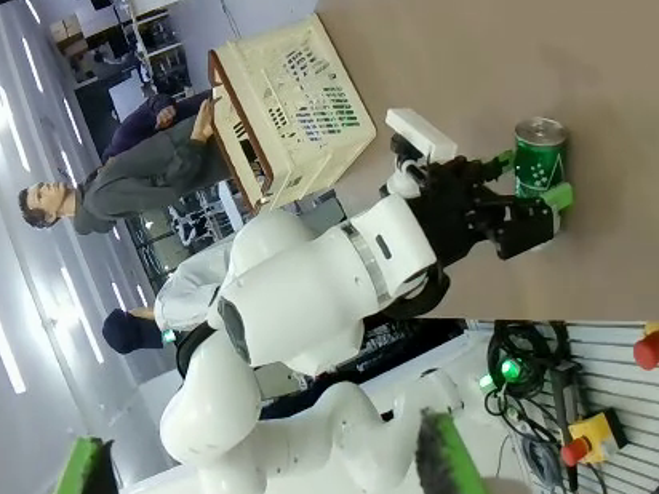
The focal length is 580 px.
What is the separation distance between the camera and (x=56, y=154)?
17.613 ft

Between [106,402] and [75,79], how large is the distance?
369.2 centimetres

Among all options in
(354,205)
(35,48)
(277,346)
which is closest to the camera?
(277,346)

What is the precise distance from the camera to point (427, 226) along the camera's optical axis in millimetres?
498

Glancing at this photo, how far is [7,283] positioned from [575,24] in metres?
3.823

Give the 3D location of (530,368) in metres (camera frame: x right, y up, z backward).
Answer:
(0.373, -0.218, -1.001)

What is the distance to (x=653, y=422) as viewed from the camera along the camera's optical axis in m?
0.742

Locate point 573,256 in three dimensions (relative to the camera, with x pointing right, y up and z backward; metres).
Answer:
(0.271, -0.008, -0.601)

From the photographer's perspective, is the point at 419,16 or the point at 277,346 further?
the point at 419,16

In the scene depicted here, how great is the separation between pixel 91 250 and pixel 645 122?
585.5 cm

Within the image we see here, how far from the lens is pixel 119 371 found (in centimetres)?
525.0

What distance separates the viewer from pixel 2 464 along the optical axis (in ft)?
7.766

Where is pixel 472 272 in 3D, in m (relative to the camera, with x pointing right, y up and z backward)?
(0.219, -0.037, -0.859)

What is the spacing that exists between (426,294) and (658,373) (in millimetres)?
425

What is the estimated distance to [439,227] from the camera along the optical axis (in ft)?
1.652

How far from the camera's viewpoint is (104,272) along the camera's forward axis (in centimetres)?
576.6

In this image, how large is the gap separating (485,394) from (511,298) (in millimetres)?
382

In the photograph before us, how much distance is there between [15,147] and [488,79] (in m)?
5.062

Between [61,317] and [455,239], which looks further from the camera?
[61,317]

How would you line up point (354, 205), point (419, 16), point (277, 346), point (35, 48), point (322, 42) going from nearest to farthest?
1. point (277, 346)
2. point (419, 16)
3. point (322, 42)
4. point (354, 205)
5. point (35, 48)

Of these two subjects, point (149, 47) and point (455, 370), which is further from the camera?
point (149, 47)

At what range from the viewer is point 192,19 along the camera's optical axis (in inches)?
254.48

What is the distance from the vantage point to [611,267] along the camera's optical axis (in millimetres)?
542
